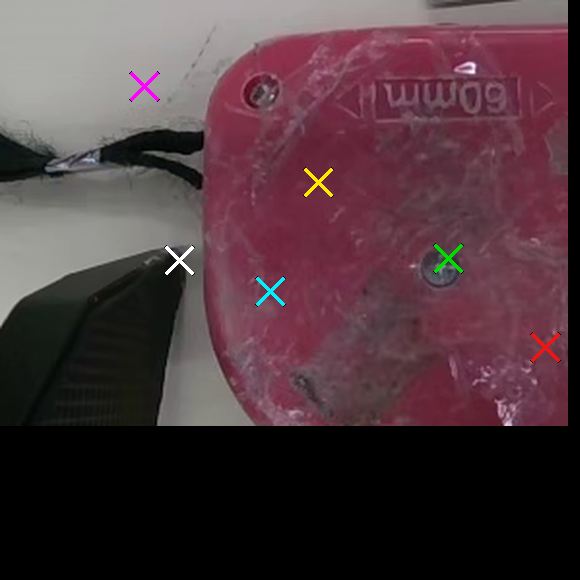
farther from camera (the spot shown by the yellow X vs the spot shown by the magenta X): spot shown by the magenta X
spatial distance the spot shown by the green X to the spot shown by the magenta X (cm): 5
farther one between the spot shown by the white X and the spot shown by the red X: spot shown by the white X
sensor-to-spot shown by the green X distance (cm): 8
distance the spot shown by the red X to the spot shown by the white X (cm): 5
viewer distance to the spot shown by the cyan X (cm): 9
